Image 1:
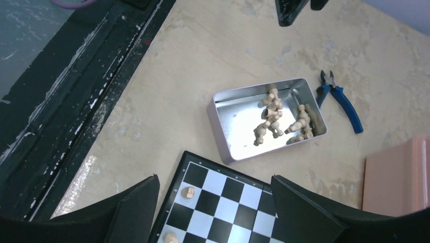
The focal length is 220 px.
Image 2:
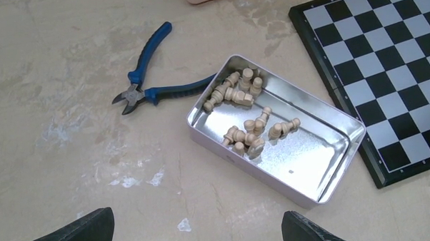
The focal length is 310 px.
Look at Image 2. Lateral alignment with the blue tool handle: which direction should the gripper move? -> left
